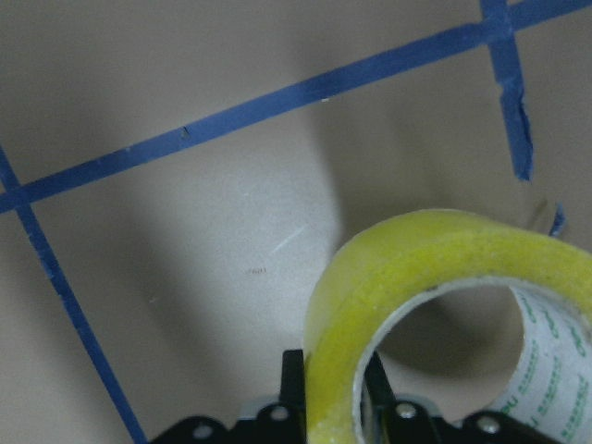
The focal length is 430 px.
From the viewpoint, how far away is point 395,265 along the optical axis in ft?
0.429

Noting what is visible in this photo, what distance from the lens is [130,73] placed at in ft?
0.628

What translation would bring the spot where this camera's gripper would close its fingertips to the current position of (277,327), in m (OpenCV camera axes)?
(-0.022, -0.005, 0.059)

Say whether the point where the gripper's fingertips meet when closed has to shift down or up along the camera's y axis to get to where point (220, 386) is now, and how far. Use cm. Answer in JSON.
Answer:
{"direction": "down", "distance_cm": 3.2}

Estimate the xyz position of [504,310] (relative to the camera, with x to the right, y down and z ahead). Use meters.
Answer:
(0.095, 0.040, 0.196)

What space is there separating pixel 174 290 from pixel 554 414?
17.6cm

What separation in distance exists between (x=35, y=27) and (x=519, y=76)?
8.20 inches

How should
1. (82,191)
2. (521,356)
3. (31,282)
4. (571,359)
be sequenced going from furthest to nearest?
(31,282), (82,191), (521,356), (571,359)

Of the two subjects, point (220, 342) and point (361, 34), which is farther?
point (220, 342)

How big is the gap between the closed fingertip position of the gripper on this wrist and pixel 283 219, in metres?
0.074

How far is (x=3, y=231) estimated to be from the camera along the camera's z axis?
9.03 inches

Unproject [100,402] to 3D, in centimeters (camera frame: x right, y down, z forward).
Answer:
(-11.7, 10.7, 25.5)

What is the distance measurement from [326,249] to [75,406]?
188mm

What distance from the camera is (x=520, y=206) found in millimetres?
181

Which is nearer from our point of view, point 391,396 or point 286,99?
point 391,396

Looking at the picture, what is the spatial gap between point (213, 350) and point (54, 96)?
0.148 metres

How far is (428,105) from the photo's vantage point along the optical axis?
0.574ft

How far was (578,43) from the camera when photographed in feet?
0.524

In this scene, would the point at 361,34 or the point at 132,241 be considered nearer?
the point at 361,34

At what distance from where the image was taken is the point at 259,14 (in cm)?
17.5

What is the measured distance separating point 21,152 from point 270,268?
0.137 metres

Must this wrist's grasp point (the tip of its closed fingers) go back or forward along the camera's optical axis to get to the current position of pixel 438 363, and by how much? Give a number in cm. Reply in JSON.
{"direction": "forward", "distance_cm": 4.9}

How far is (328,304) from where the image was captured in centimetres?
15.1

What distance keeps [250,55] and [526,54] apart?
0.358 feet

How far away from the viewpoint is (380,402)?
4.76 inches

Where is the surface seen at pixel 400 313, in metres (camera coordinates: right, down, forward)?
(0.031, 0.027, 0.129)

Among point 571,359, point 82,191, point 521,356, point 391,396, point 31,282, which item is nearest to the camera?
point 391,396
